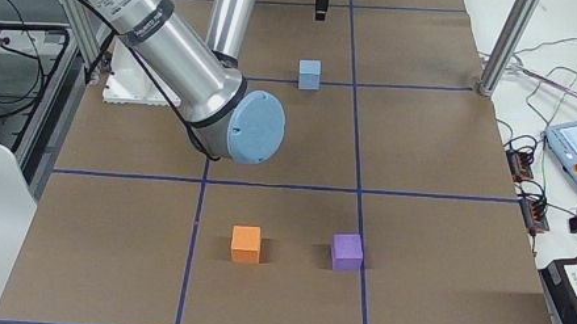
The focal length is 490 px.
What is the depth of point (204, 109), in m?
0.744
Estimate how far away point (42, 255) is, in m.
1.122
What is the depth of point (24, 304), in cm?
105.6
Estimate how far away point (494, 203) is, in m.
1.209
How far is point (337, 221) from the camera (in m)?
1.183
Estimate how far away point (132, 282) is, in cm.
108.6
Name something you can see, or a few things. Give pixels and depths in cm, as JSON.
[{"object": "orange circuit board", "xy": [534, 210], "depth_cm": 127.6}]
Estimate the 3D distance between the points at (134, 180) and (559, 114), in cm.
131.1
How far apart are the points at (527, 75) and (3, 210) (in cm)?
181.0
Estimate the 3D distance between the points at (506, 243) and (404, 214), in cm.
24.3
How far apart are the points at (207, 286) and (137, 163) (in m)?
0.406
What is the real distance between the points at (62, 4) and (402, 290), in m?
1.123
